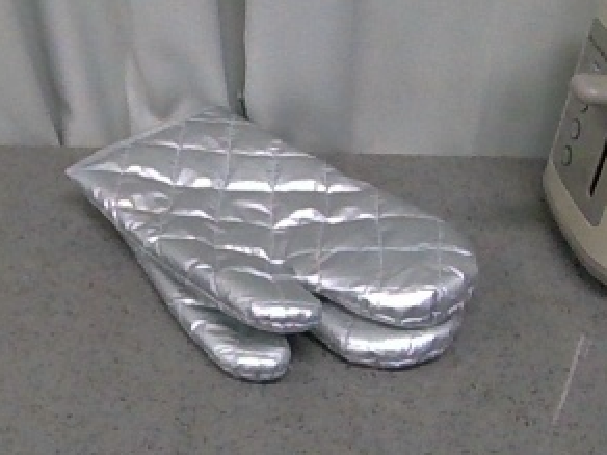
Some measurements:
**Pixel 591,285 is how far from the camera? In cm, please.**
58.4

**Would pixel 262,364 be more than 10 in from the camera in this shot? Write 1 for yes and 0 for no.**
1

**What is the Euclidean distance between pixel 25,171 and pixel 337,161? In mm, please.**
253

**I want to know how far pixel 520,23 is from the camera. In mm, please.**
634

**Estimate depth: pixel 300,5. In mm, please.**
595

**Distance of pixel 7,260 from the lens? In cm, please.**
54.6

